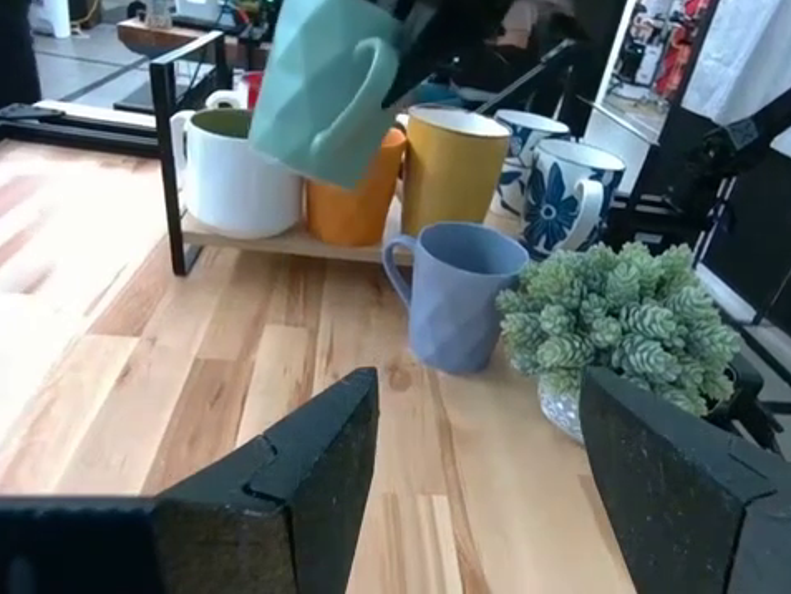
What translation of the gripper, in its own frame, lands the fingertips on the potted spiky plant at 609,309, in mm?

Right: 97 mm, down: 66 mm, forward: 220 mm

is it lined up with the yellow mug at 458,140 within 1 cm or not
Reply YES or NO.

NO

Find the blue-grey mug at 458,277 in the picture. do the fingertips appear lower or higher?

Lower

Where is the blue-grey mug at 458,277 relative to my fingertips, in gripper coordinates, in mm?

Right: 4 mm, down: 62 mm, forward: 273 mm

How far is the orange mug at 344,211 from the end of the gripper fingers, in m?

0.389 m

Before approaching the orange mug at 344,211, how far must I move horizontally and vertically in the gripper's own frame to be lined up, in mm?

Left: 94 mm, down: 33 mm

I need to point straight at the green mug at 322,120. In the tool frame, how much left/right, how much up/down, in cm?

Left: 7.6 cm, up: 4.8 cm

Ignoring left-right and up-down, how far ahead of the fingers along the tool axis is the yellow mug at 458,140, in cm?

37.0 cm

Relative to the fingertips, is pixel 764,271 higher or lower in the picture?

Higher

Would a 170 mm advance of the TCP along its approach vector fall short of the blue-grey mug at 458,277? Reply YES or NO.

YES

